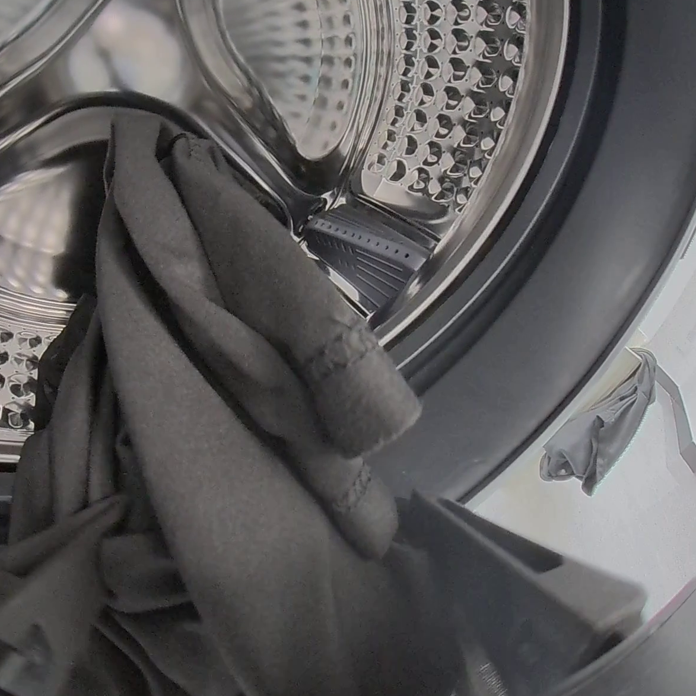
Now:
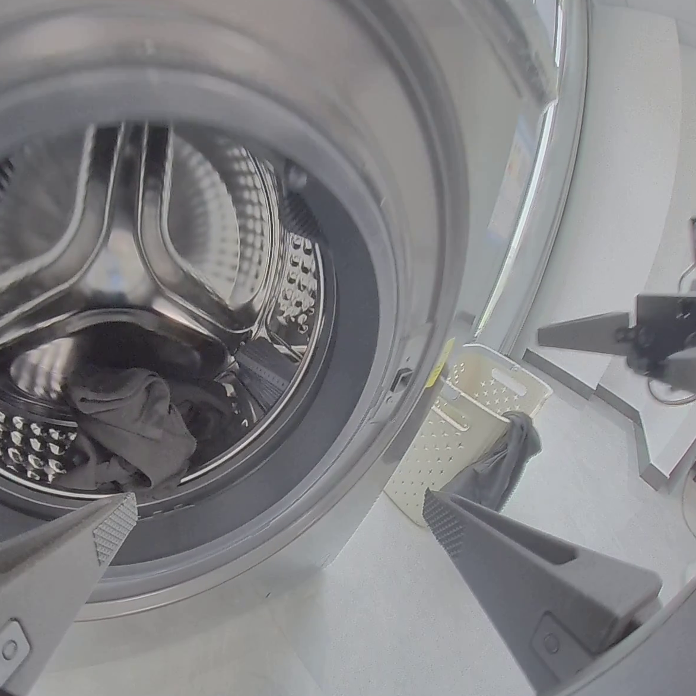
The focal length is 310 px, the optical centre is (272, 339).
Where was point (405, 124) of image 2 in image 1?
out of view
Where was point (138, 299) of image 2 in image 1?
[168, 112]
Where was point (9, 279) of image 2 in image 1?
out of view
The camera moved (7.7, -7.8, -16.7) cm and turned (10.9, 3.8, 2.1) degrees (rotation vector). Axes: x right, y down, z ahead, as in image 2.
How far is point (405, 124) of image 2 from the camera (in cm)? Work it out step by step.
Match in image 1: out of view, so can't triangulate
Depth by eye: about 13.3 cm
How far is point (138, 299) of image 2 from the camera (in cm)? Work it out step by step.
Match in image 1: (168, 112)
Lens distortion: too large to triangulate
Depth by eye: about 38.7 cm
